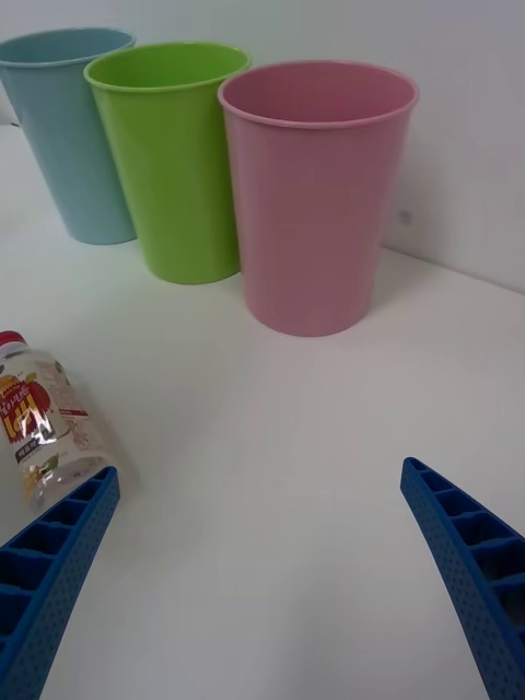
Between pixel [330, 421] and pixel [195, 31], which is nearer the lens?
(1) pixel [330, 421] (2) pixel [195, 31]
1
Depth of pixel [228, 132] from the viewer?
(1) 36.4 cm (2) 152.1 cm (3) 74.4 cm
1
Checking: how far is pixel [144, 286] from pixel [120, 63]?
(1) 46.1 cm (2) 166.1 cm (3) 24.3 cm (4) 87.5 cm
3
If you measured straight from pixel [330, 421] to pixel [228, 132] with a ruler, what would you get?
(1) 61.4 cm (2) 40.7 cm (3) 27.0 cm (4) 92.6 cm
3
